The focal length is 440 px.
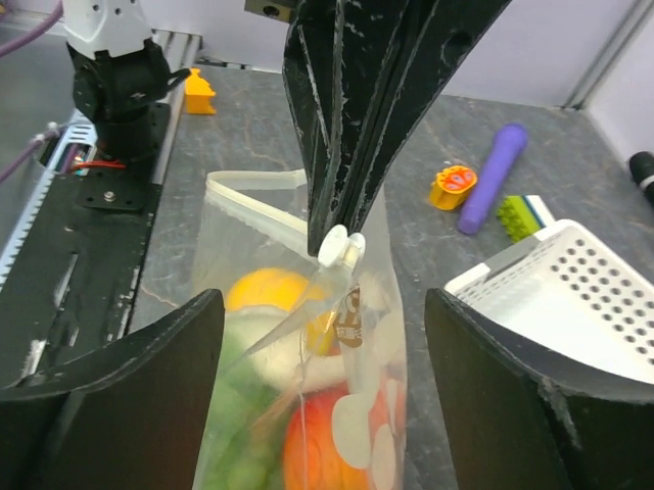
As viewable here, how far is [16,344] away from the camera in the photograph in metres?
0.37

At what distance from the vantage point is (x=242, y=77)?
689 millimetres

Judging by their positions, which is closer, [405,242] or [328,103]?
[328,103]

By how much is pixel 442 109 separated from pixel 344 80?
0.66 meters

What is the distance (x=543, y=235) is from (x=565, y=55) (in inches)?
20.78

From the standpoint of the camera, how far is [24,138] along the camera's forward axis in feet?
1.73

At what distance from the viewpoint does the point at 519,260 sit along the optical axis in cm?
45.1

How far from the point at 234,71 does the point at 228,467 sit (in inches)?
24.40

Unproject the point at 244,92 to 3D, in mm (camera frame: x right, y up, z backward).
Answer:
(-123, 230, -665)

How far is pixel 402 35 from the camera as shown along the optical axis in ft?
0.40

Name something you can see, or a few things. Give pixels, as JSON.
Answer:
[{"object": "thin clear zipper strip", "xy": [250, 209]}]

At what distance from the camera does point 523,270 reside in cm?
49.0

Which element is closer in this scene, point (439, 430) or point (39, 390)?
point (39, 390)

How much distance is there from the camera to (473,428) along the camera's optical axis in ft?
0.33

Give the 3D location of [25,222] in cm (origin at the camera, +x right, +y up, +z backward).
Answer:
(-31.1, 2.4, -45.2)

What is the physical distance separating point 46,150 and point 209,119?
202mm

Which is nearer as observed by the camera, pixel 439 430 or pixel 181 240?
pixel 439 430

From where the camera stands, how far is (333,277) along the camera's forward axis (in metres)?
0.14
